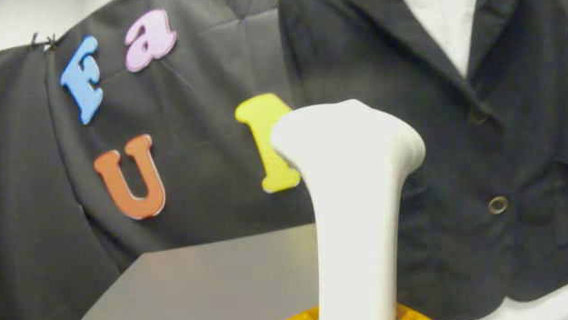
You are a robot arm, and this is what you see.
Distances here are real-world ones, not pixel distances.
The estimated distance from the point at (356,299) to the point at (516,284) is 44.2 centimeters.
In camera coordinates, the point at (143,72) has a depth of 87.0 centimeters.
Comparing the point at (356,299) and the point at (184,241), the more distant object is the point at (184,241).
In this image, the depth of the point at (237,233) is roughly 96.4 centimeters.
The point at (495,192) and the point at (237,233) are 82.1 centimeters apart.
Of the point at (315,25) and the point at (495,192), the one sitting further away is the point at (315,25).
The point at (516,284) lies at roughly 32.4 centimeters from the camera.
